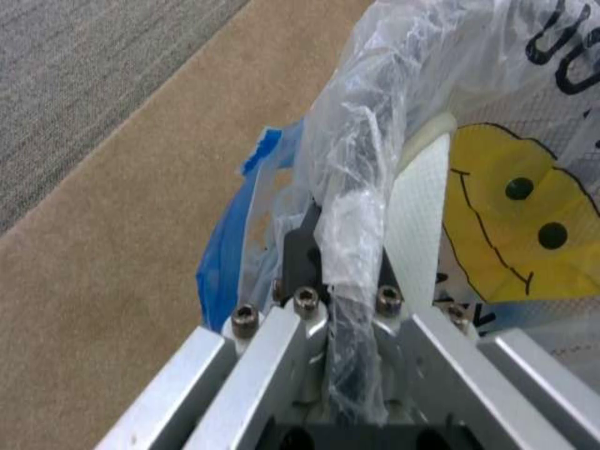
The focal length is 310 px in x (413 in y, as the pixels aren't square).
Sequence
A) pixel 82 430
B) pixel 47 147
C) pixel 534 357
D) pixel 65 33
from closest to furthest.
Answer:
pixel 534 357 → pixel 82 430 → pixel 47 147 → pixel 65 33

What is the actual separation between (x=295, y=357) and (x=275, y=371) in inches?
0.50

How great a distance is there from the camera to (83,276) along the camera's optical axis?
1.253 feet

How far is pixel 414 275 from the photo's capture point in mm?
165

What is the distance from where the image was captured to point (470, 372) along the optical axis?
7.1cm

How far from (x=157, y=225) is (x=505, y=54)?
1.390 ft

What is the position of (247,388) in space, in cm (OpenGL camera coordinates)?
(-1.3, -2.8, -7.0)

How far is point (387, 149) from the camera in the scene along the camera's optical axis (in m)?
0.112

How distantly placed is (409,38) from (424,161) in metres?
0.052

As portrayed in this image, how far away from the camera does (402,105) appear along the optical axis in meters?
0.116

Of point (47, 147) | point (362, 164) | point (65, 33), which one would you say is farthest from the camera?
point (65, 33)

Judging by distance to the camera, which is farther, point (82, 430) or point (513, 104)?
point (82, 430)

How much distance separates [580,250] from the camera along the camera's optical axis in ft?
0.582

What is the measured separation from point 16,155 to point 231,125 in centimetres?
30.6

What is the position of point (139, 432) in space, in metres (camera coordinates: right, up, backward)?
(-0.034, -0.032, -0.063)

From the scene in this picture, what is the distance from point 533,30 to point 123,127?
51.4 centimetres

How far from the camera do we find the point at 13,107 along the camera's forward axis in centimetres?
44.2

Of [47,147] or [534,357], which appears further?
[47,147]

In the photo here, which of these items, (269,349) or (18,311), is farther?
(18,311)

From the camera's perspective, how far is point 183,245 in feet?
1.419

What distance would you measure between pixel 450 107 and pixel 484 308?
127 mm

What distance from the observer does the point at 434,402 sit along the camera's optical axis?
0.082 metres

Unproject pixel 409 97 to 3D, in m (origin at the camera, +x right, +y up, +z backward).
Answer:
(0.044, 0.040, -0.125)
